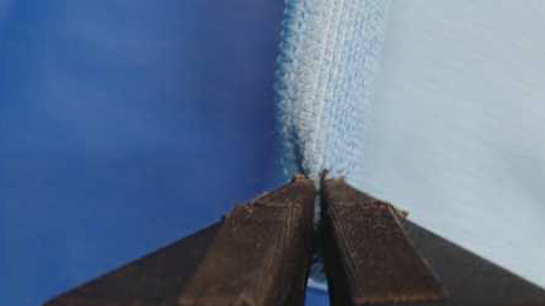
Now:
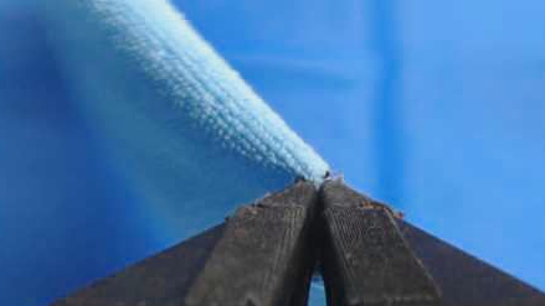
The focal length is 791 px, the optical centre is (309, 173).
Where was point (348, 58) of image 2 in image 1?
out of view
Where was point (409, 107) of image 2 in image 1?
out of view
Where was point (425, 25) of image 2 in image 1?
out of view
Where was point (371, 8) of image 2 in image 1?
out of view
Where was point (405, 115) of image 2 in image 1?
out of view
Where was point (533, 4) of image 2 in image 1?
out of view
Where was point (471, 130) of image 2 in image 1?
out of view
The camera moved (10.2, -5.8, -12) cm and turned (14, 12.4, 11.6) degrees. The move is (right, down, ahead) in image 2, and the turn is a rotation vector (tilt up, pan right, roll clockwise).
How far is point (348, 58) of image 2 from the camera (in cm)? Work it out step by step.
Match in image 1: out of view, so can't triangulate
Depth ≈ 41.0 cm
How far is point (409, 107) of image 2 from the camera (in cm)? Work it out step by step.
Match in image 1: out of view, so can't triangulate
Depth ≈ 40.2 cm
